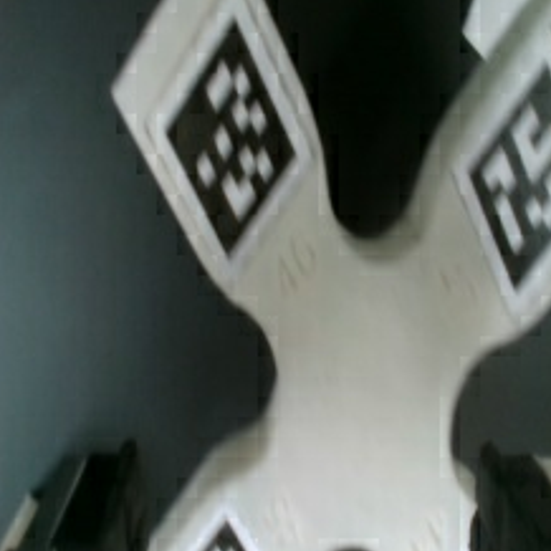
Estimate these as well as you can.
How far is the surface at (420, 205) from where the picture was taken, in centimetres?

In this image, the depth of the surface at (420, 205) is roughly 9.1 cm.

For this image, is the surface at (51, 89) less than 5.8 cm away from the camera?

no

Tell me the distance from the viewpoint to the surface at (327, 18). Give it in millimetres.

The range from the camera to the surface at (327, 18) is 117 mm.

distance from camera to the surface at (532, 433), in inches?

The range from the camera to the surface at (532, 433) is 5.5 in.

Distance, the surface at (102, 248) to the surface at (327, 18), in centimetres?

The distance of the surface at (102, 248) from the surface at (327, 18) is about 8.0 cm.

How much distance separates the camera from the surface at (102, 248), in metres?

The camera is separated from the surface at (102, 248) by 0.128 m.

